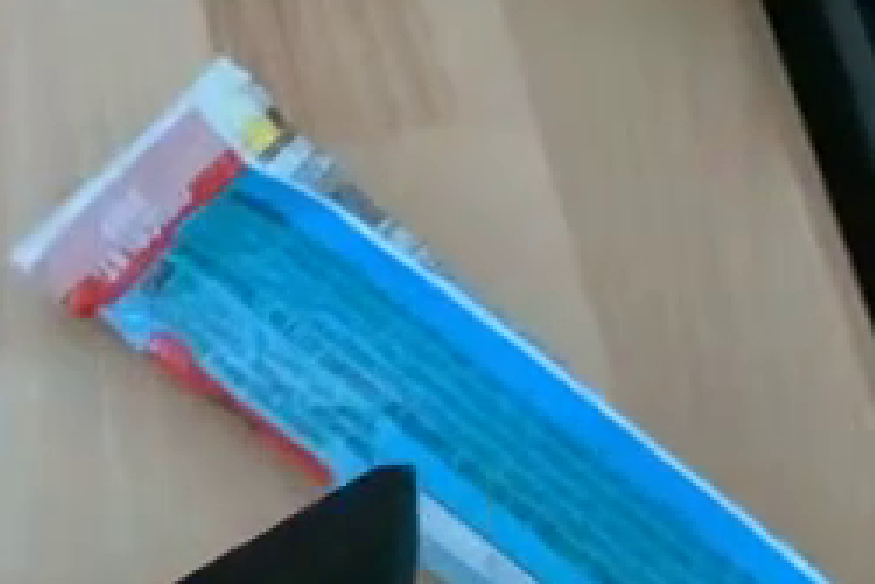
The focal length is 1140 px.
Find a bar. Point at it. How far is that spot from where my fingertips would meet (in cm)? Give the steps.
Where the fingertips would meet: pixel (657, 515), depth ≈ 11.0 cm
Bar: pixel (470, 508), depth ≈ 15.3 cm
Ahead = object depth − fingertip depth = 15.3 − 11.0 = 4.3 cm
Right of the fingertips ≈ -2.1 cm
Down from the fingertips ≈ 0.7 cm
Straight-line distance = √(ahead² + right² + down²) = √(4.3² + (-2.1)² + 0.7²) = 4.8 cm
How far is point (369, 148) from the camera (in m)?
0.184
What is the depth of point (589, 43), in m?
0.202
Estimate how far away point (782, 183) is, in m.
0.205
